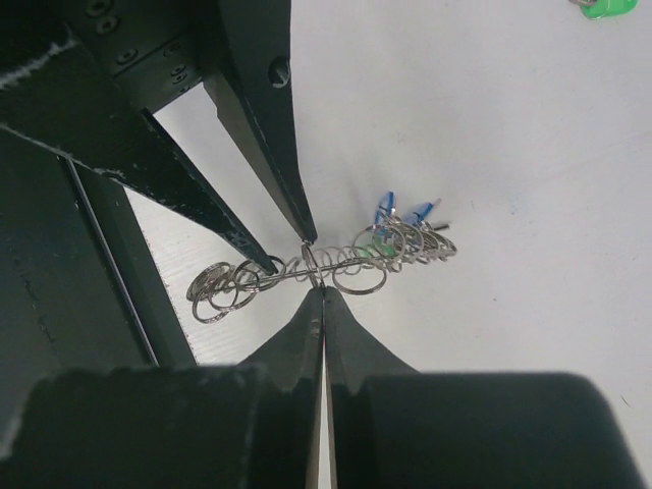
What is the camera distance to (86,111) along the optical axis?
0.271ft

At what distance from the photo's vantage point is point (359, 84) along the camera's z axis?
0.329 metres

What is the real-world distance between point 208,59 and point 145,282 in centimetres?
24.9

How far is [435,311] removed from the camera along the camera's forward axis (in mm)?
345

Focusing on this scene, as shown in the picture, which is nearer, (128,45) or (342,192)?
(128,45)

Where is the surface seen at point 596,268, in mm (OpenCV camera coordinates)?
(243, 17, 355)

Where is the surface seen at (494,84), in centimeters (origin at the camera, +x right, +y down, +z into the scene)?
(14.3, -14.2, 33.8)

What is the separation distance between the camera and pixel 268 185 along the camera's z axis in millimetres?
158

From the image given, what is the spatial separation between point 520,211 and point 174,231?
0.968 ft

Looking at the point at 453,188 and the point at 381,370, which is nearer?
the point at 381,370

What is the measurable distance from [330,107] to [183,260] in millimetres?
175

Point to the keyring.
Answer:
(336, 267)

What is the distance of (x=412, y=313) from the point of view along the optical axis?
344 millimetres

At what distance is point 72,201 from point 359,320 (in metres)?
0.253

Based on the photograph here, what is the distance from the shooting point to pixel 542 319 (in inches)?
13.91

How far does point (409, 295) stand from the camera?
343 mm

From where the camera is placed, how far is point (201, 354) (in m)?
0.333

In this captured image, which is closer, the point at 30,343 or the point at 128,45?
the point at 128,45
